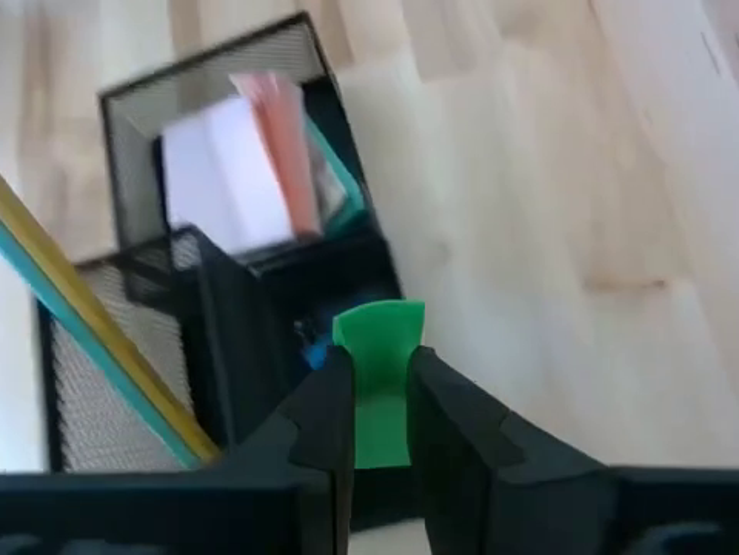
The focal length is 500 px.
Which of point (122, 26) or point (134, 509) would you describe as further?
point (122, 26)

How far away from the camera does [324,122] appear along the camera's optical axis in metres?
0.251

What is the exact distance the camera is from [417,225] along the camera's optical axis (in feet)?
0.782

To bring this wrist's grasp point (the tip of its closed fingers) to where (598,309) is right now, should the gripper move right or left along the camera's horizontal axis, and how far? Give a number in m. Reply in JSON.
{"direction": "right", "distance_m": 0.095}

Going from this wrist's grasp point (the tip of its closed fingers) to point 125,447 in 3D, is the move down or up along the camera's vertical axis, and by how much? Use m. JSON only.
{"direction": "down", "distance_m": 0.056}

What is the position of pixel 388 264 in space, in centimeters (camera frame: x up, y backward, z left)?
(0.6, -22.4, -0.8)

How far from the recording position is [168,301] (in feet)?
0.720

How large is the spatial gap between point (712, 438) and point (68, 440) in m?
0.272

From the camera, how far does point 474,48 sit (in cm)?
25.8

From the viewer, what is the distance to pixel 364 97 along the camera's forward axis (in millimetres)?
259

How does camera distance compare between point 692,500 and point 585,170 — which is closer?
point 692,500

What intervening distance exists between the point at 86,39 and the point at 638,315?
0.338 m

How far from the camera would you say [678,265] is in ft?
0.724

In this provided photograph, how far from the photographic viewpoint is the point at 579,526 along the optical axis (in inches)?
1.65

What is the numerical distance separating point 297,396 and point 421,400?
0.021 meters

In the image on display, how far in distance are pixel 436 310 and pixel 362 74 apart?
13.1 centimetres

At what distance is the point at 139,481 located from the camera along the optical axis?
3.5 cm

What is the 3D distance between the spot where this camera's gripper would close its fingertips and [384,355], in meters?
0.007

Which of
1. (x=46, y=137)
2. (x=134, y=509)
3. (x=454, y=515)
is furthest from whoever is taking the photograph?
(x=46, y=137)

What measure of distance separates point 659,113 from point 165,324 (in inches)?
9.71

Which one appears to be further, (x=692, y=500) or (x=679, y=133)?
(x=679, y=133)

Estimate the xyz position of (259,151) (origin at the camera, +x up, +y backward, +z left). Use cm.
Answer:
(5.7, -22.2, 5.0)

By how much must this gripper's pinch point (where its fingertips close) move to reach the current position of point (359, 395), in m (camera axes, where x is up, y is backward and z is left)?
(-0.005, 0.004, 0.004)

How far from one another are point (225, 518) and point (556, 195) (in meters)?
0.228

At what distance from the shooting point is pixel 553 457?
0.206 ft

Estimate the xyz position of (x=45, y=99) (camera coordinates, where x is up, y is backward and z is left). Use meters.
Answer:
(0.108, -0.286, 0.196)

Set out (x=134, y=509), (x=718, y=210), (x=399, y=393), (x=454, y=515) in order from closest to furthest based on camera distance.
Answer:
(x=134, y=509), (x=454, y=515), (x=399, y=393), (x=718, y=210)
